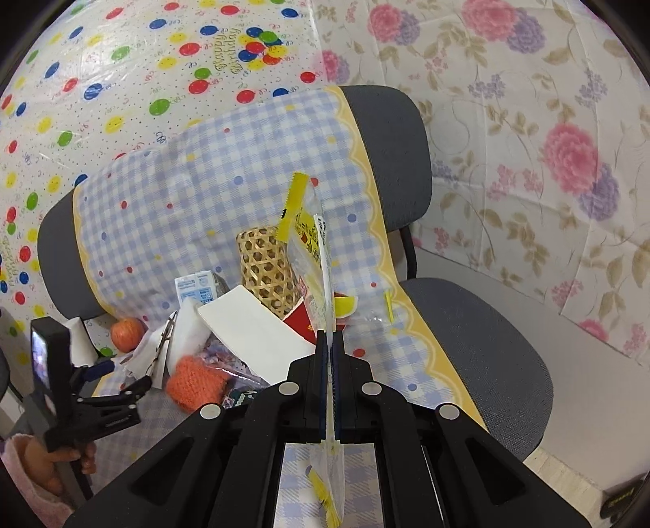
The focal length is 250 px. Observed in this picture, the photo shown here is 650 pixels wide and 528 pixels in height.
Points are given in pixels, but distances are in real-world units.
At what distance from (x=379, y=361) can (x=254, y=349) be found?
149 millimetres

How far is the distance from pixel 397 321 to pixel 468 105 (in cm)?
40.8

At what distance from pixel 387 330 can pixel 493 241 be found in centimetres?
29.7

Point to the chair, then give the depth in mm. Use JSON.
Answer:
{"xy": [479, 337], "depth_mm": 270}

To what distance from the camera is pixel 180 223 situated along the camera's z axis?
1.190 ft

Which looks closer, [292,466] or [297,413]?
[297,413]

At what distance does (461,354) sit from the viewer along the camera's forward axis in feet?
0.849

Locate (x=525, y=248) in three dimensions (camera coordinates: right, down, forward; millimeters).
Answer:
(364, -52, 353)

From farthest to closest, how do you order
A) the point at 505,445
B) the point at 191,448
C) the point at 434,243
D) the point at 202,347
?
the point at 434,243 > the point at 202,347 > the point at 505,445 > the point at 191,448

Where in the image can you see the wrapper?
[315, 252]

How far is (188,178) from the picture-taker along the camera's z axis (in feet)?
1.138

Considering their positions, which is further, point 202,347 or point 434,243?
point 434,243

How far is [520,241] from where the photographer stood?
0.359 m

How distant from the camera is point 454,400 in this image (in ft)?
0.693

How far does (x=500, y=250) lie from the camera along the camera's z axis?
406 millimetres

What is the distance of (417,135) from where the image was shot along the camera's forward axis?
1.192ft

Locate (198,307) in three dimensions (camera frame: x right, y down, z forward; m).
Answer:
(-0.175, 0.042, 0.306)

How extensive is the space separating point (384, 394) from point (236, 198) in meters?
0.372

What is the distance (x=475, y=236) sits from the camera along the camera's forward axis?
1.476 ft
